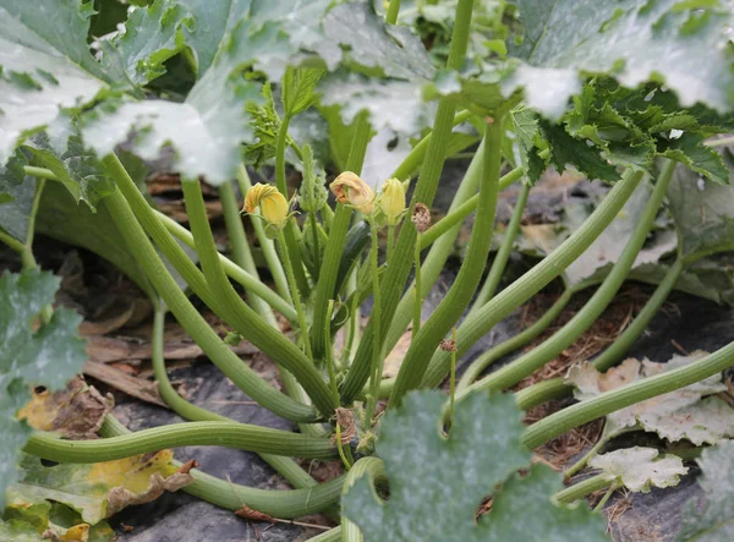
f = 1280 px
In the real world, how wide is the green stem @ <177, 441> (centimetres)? 2.2 cm or so.
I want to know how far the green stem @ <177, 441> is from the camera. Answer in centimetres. Roughly 125.3 cm.
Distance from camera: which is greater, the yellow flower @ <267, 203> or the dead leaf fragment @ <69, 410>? The more distant is the dead leaf fragment.
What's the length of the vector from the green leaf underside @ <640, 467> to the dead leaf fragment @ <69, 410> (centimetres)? My estimate is 62.1 cm.
